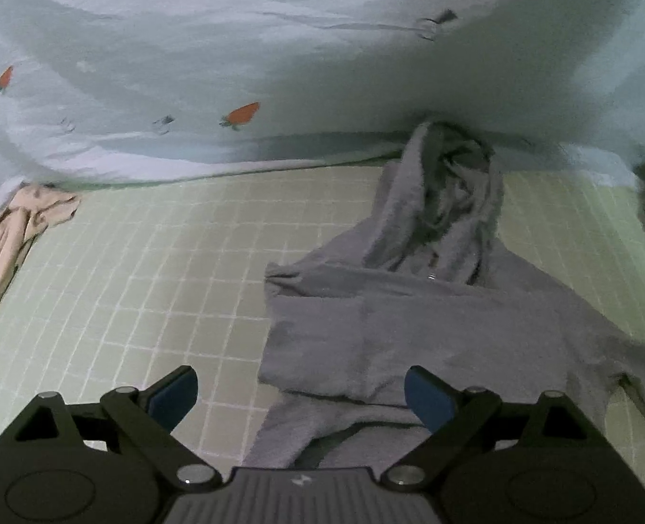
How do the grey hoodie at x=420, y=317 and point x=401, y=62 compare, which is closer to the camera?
The grey hoodie at x=420, y=317
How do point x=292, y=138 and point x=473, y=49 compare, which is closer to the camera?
Point x=473, y=49
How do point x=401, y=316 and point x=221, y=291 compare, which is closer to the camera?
Point x=401, y=316
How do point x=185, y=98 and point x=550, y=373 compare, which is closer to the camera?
Point x=550, y=373
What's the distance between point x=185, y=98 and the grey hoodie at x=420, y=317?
Approx. 405 millimeters
